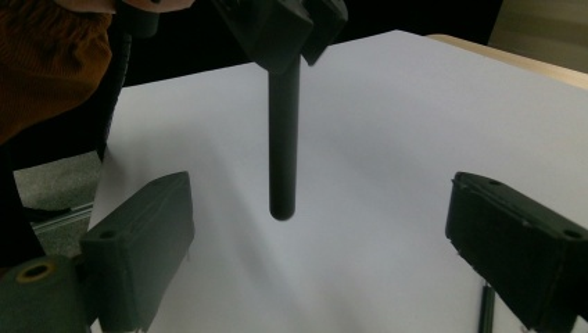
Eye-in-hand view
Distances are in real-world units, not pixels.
A straight line from the spot at pixel (490, 142) to the spot at pixel (32, 181) would be 1826 mm long.
Relative to the camera, the spot at pixel (83, 210) sits at a depth of 1225 mm.
distance from the spot at pixel (38, 176) to the spot at pixel (351, 293) is roughly 1794 mm
The spot at pixel (430, 200) is at a depth of 218 mm.
The distance from the camera to the spot at pixel (38, 176) is 1441 mm.
